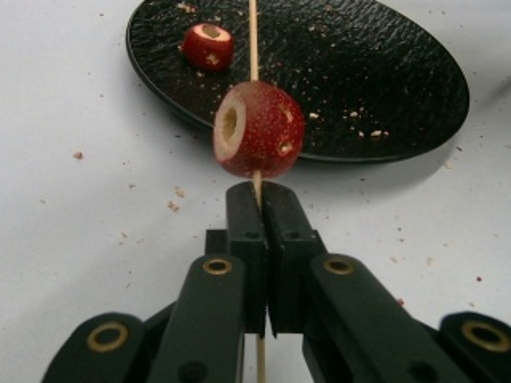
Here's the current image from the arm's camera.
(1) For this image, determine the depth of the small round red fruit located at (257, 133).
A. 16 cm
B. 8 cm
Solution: B
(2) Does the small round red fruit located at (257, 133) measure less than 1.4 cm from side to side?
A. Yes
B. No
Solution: B
